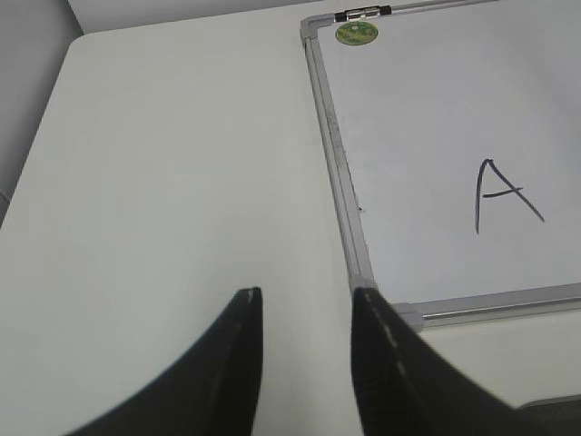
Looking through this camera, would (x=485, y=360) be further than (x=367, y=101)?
No

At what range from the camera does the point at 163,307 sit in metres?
0.38

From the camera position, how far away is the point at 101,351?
1.186 feet

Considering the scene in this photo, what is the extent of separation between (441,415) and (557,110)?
494 mm

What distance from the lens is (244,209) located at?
1.436 feet

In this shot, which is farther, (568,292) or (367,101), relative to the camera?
(367,101)

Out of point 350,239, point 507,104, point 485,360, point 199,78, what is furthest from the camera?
point 199,78

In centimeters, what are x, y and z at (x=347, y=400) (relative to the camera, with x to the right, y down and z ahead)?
(4.0, 14.0, 32.0)

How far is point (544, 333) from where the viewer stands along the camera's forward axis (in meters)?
0.34

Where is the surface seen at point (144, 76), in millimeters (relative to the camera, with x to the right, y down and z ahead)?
(-192, -167, 592)

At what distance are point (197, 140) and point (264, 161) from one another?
8.8cm

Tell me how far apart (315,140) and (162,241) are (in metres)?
0.19

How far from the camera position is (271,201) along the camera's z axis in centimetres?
44.0

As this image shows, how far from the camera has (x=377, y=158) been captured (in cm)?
45.4

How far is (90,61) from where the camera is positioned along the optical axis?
0.63m

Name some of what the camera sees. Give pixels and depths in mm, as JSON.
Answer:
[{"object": "white table", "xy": [173, 163], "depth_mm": 486}]

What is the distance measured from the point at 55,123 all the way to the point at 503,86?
52.6 cm

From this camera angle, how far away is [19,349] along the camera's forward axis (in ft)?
1.21
